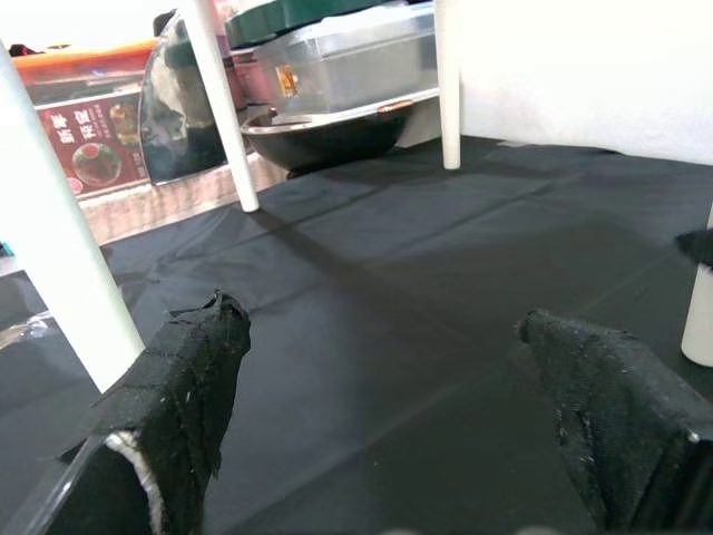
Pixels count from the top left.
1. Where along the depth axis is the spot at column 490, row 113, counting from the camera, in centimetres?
80.2 cm, roughly.
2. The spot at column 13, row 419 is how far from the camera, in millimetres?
It's roughly 338 mm from the lens.
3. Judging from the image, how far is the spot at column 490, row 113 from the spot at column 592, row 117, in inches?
Straight line: 7.7 in.
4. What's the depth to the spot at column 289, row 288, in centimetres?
Roughly 44.4 cm.
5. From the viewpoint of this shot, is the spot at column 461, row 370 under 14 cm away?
no
